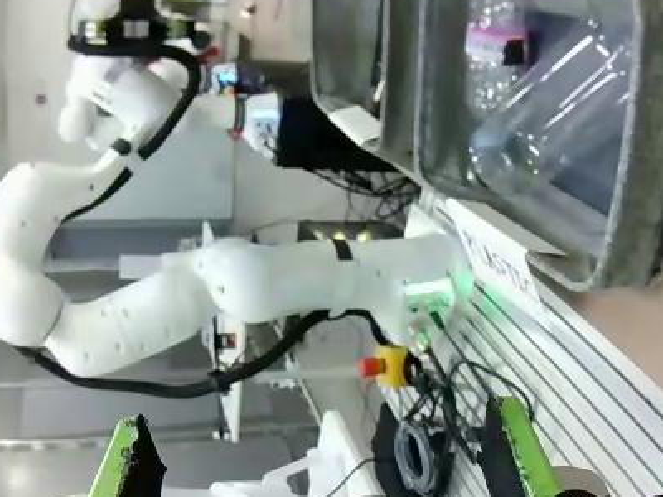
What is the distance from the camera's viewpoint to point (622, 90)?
1.445 ft

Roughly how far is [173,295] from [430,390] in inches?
17.31

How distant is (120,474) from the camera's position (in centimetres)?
11.3

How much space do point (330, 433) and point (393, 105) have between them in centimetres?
74.9

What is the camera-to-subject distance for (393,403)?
107.4 cm

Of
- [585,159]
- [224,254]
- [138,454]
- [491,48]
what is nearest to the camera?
[138,454]

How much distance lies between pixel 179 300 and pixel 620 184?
0.627 m

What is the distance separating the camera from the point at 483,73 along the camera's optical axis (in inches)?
23.24

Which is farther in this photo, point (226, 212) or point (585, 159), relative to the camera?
point (226, 212)

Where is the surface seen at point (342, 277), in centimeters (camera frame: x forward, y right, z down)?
(91.9, 1.7, 4.4)

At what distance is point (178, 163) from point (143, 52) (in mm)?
5142

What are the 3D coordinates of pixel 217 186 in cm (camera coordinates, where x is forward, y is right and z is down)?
(592.8, -112.6, -62.5)

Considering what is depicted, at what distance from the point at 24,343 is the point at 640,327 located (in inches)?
29.73

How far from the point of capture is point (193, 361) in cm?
466.1

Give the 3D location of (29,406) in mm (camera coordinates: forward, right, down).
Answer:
(4180, -2349, 1219)

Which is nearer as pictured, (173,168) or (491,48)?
(491,48)

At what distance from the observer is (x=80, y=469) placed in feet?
12.771

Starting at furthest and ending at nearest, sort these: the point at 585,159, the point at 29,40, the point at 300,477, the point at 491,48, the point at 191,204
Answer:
the point at 191,204
the point at 29,40
the point at 300,477
the point at 491,48
the point at 585,159

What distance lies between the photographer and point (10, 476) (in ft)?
12.138

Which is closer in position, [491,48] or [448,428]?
[491,48]

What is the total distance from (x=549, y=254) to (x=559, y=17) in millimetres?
227

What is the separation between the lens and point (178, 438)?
400.4 centimetres

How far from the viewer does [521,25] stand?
55.5 centimetres
